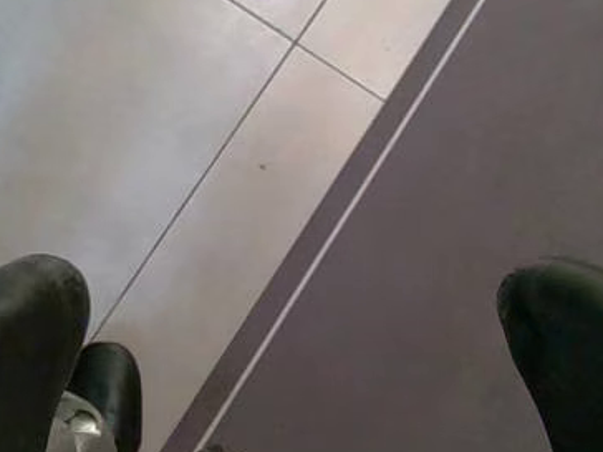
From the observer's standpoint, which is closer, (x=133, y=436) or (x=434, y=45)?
(x=133, y=436)

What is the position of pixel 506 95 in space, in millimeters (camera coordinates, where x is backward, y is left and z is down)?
(-720, -212, -136)

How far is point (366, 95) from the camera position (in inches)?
26.99

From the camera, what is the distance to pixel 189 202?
2.111ft

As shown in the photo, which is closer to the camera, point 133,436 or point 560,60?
point 133,436

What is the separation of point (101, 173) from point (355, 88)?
0.265 meters

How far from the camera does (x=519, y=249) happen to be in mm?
703

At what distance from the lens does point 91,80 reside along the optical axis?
64.1 centimetres

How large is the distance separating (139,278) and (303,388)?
7.45 inches

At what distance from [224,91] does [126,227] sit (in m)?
0.164

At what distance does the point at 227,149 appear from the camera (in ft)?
2.150

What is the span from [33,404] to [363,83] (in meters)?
0.637

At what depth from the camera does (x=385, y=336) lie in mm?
669

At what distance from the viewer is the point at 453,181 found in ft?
2.294

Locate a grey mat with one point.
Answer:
(545, 171)

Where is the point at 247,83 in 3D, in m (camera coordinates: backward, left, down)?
(-0.666, 0.054, -0.141)

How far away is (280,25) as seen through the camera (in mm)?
679
